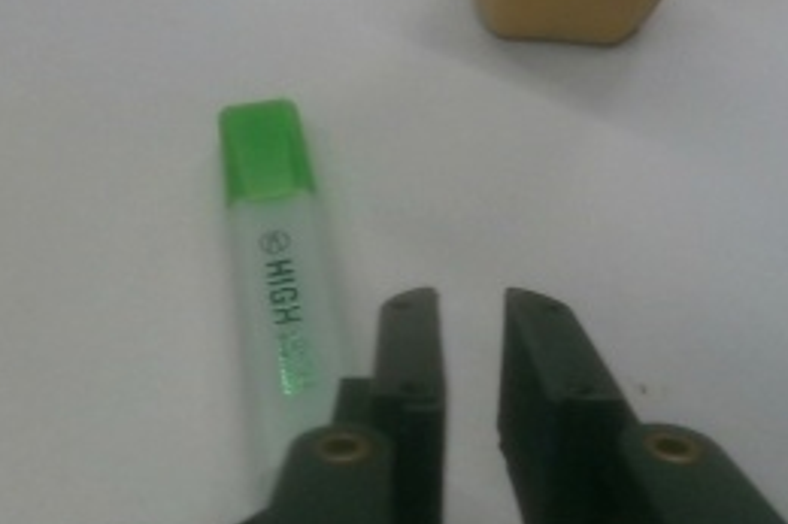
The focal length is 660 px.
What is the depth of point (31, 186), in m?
0.192
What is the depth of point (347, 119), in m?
0.210
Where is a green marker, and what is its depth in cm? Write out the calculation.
Pixel: (292, 334)
Endpoints: (240, 299), (331, 290)
Apparent span = sqrt((331 - 240)^2 + (299 - 290)^2) = 91 px
Real span ≈ 2.2 cm
Depth = focal length * real span / apparent span = 660 * 2.2 / 91 = 16.0 cm
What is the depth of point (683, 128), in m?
0.209
